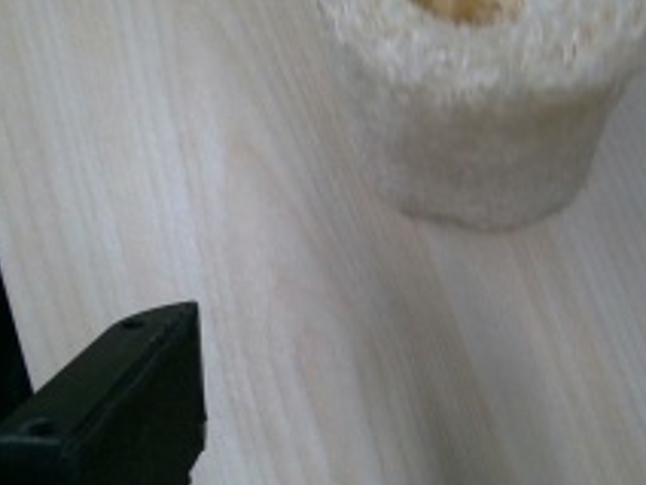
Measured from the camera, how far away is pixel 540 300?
0.502ft

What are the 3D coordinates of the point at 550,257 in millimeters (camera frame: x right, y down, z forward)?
(54, 4, 154)

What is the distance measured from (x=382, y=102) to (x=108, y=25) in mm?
116

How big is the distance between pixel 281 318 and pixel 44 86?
92mm

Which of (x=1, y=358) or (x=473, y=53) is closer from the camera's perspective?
(x=473, y=53)

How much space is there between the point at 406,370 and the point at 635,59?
91mm

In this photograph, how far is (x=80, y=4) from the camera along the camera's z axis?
191 millimetres

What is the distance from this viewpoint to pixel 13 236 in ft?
0.600

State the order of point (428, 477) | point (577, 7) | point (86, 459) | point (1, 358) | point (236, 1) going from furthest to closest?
point (1, 358) > point (236, 1) > point (428, 477) > point (577, 7) > point (86, 459)

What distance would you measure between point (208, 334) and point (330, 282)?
0.110 feet

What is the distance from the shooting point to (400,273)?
0.527 ft

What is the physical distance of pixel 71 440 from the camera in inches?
2.54

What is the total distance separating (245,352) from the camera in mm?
165

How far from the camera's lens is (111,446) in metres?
0.071

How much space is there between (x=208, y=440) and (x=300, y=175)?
0.229 feet

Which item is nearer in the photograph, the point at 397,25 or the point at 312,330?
the point at 397,25

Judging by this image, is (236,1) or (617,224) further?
(236,1)

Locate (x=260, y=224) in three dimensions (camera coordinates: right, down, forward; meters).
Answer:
(-0.015, -0.004, 0.170)

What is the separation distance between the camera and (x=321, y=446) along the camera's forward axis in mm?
157

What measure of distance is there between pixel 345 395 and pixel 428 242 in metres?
0.042

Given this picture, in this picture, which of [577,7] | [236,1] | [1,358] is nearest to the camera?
[577,7]

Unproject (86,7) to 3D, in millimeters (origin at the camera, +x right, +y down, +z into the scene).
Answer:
(-63, -63, 190)

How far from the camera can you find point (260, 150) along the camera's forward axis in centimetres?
17.3
